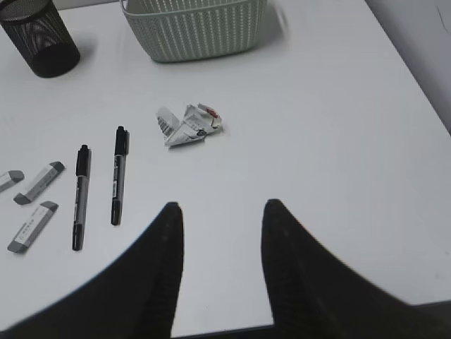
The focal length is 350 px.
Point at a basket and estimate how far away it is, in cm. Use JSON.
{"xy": [194, 27], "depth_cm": 47.0}
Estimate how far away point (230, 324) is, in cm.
31.1
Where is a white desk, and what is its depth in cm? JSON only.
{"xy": [338, 141], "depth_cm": 41.2}
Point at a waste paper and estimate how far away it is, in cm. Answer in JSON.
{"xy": [187, 125], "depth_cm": 43.2}
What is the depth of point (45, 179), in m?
0.409
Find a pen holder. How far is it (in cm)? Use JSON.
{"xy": [41, 39], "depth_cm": 49.4}
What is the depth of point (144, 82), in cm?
50.9
